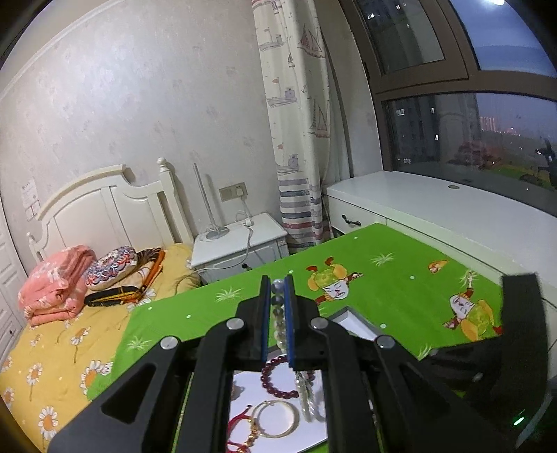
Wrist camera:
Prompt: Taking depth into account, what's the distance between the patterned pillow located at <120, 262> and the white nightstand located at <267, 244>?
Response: 31.2 inches

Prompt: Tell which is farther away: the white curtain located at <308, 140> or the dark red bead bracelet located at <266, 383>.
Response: the white curtain

